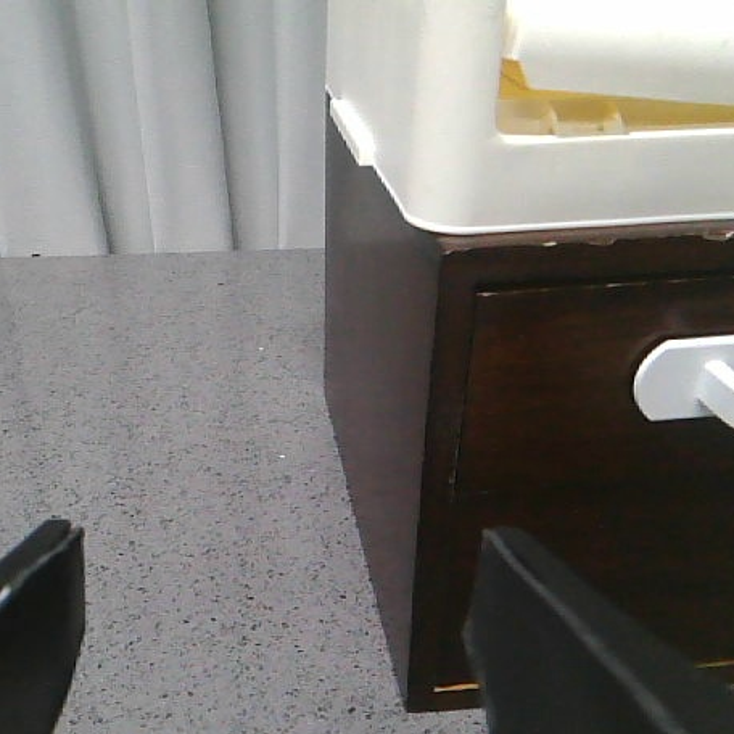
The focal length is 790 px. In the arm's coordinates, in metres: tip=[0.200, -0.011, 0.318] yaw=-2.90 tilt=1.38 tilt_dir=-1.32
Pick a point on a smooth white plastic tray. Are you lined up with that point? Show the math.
Smooth white plastic tray: at (459, 145)
Where the gripper would land if it went straight down: below the image
Offset right in the image ≈ 0.053 m
Offset up in the image ≈ 0.145 m
Image right, in the arm's axes = (cos(yaw), sin(yaw)) = (cos(-2.90), sin(-2.90)) = (-0.971, -0.239)
Image up, in the arm's axes = (-sin(yaw), cos(yaw)) = (0.239, -0.971)
Move = offset right × image right + offset up × image up = 0.053 × (-0.971, -0.239) + 0.145 × (0.239, -0.971) = (-0.017, -0.153) m
New position = tip + move = (0.200, -0.011) + (-0.017, -0.153) = (0.183, -0.164) m
Distance to move = √((-0.017)² + (-0.153)²) = 0.154 m
Lined up (within 0.02 m)? 0.154 ≥ 0.02, so no
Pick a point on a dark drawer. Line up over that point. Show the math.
Dark drawer: at (604, 419)
Where the gripper would land if it went straight down: below the image
Offset right in the image ≈ 0.107 m
Offset up in the image ≈ 0.132 m
Image right, in the arm's axes = (cos(yaw), sin(yaw)) = (cos(-2.90), sin(-2.90)) = (-0.971, -0.239)
Image up, in the arm's axes = (-sin(yaw), cos(yaw)) = (0.239, -0.971)
Move = offset right × image right + offset up × image up = 0.107 × (-0.971, -0.239) + 0.132 × (0.239, -0.971) = (-0.072, -0.154) m
New position = tip + move = (0.200, -0.011) + (-0.072, -0.154) = (0.128, -0.165) m
Distance to move = √((-0.072)² + (-0.154)²) = 0.170 m
Lined up already (within 0.02 m)? 0.170 ≥ 0.02, so no
